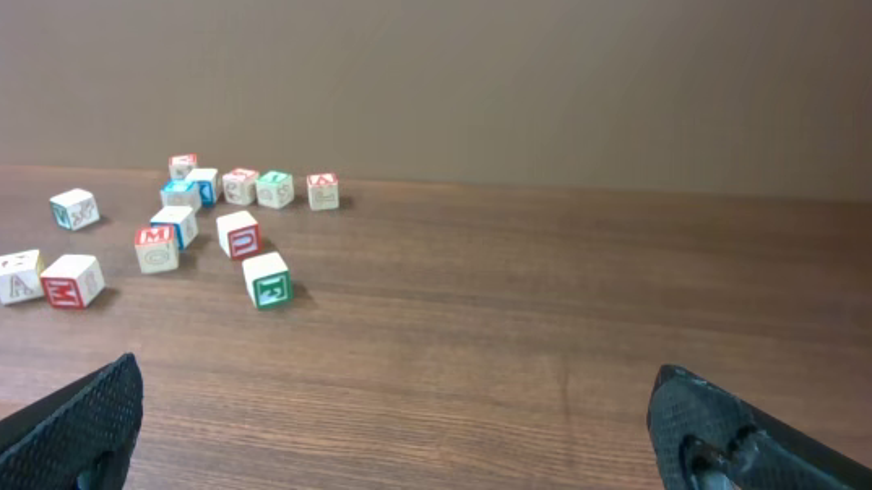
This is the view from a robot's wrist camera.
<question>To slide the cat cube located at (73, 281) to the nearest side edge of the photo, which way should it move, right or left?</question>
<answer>left</answer>
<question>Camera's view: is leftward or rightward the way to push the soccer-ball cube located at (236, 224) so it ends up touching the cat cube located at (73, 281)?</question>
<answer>leftward</answer>
